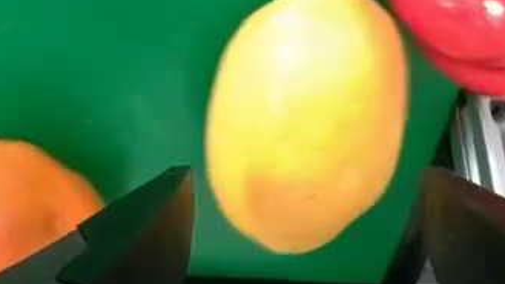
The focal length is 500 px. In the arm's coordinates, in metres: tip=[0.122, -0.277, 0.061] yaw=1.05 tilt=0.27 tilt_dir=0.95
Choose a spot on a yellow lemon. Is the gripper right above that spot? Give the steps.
Yellow lemon: pixel (307, 109)
Spot straight below the gripper: (287, 155)
Gap right in the image ~ 0.006 m
Gap up in the image ~ 0.012 m
Image right, in the arm's axes = (cos(yaw), sin(yaw)) = (cos(1.05), sin(1.05)) = (0.498, 0.867)
Image up, in the arm's axes = (-sin(yaw), cos(yaw)) = (-0.867, 0.498)
Move = gap right * image right + gap up * image up = 0.006 * (0.498, 0.867) + 0.012 * (-0.867, 0.498) = (-0.007, 0.011) m
New position = tip + move = (0.122, -0.277) + (-0.007, 0.011) = (0.115, -0.266) m
Distance to move = sqrt((-0.007)**2 + 0.011**2) = 0.013 m
Lined up (within 0.02 m)? 0.013 < 0.02, so yes
